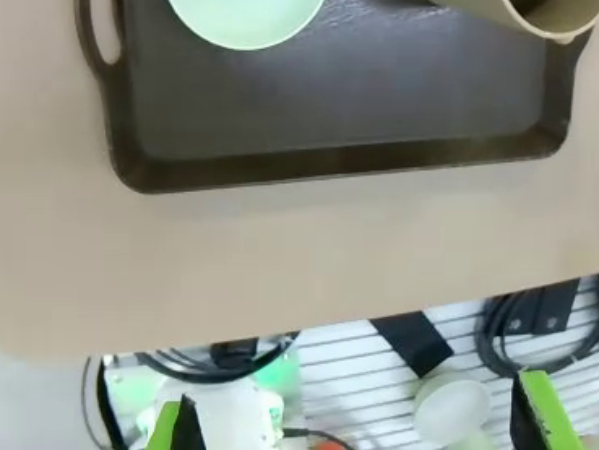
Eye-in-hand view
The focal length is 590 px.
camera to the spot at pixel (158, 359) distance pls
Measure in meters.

0.663 m or so.

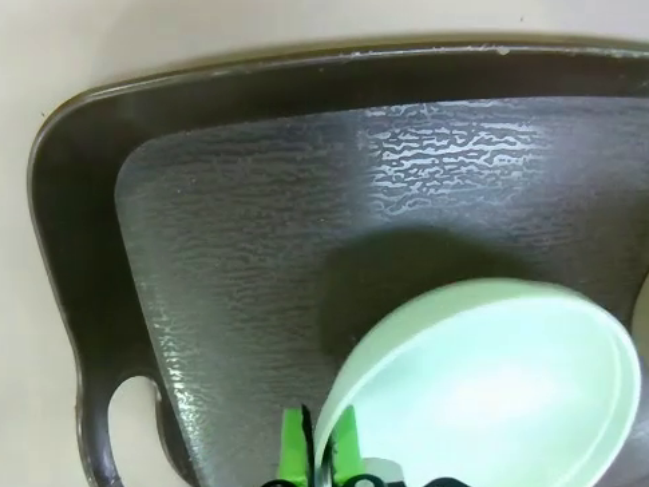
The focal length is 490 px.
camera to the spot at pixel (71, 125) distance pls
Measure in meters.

0.138 m or so.

